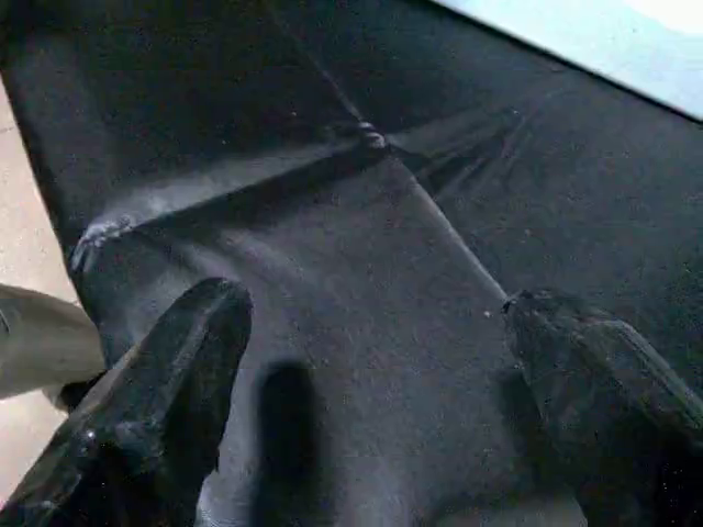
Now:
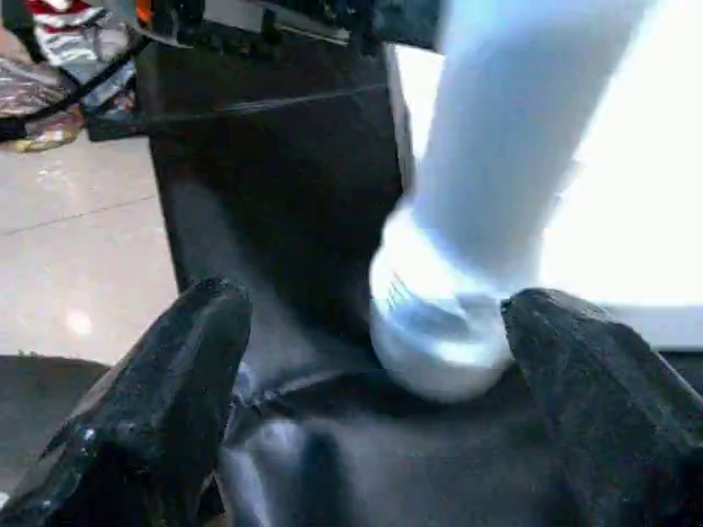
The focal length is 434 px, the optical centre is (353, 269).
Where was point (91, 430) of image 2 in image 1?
on the gripper
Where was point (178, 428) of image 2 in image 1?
on the gripper
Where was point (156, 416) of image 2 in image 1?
on the gripper
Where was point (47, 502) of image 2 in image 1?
on the gripper
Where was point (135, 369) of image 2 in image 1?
on the gripper
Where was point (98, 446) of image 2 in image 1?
on the gripper
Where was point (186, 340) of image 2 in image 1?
on the gripper
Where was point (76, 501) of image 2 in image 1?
on the gripper
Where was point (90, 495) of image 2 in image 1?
on the gripper
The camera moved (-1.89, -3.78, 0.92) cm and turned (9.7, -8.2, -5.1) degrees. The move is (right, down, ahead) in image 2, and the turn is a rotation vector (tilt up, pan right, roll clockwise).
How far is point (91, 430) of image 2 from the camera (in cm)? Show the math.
Same point in image 1: it moves with the camera, so can't triangulate
Estimated depth ≈ 5.8 cm
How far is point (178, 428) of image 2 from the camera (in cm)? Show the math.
Same point in image 1: it moves with the camera, so can't triangulate
Estimated depth ≈ 6.5 cm
